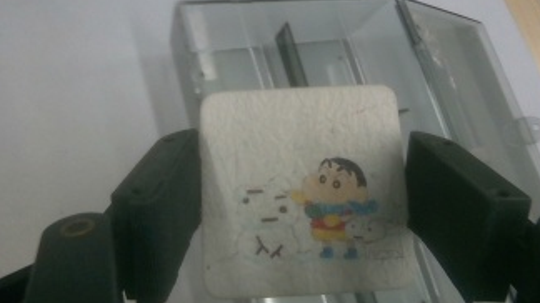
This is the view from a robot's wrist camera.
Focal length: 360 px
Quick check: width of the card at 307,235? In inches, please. 2.0 in
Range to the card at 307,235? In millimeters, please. 89 mm
